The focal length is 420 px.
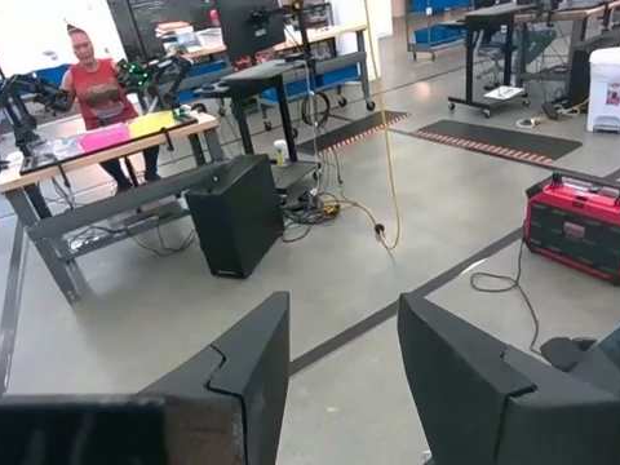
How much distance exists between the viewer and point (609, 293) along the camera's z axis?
189.7cm

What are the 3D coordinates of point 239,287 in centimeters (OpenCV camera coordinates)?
(-40.8, 31.8, 241.8)

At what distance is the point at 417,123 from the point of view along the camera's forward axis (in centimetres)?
436.6

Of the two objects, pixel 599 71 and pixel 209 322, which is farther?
pixel 599 71

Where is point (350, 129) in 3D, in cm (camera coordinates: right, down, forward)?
(43.1, -109.4, 447.3)

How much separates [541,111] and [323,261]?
2.919 meters

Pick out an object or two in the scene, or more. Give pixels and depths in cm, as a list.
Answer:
- bench (84, 163): 226.1 cm

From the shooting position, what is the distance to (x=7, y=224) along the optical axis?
383.5 cm

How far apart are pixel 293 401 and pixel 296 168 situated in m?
2.195

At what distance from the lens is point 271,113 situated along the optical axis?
15.793ft

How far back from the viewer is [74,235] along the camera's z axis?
269.0cm

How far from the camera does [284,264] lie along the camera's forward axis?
8.358ft

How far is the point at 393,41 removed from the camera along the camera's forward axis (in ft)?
21.163

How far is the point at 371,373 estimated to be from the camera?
5.700ft

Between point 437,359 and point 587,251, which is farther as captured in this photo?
point 587,251

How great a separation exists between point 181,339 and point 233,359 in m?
2.202

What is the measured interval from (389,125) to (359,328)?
9.775 ft

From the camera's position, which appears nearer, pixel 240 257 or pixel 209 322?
pixel 209 322
